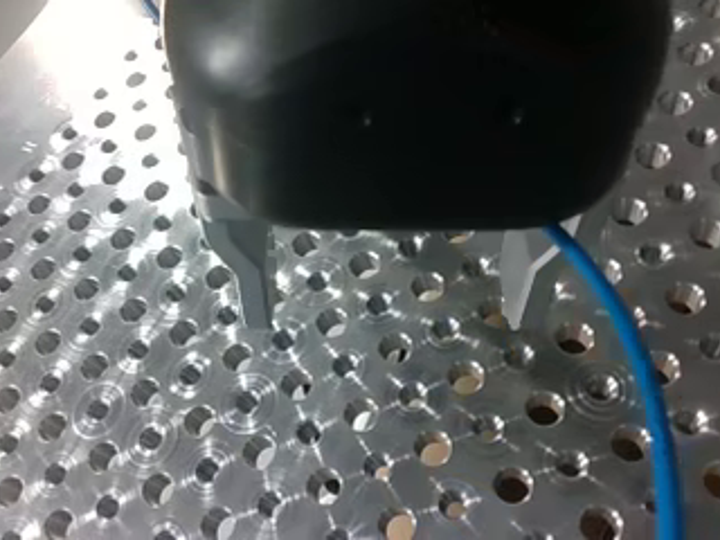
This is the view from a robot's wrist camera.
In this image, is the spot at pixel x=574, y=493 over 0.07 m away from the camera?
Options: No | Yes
Yes

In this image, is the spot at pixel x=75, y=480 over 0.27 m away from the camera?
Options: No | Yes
No

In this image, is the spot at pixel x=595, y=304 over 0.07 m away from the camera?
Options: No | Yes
Yes

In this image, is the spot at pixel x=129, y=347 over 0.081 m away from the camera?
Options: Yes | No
Yes

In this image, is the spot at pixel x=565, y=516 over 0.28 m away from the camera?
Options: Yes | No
No

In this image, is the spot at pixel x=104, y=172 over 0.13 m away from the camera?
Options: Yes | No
Yes

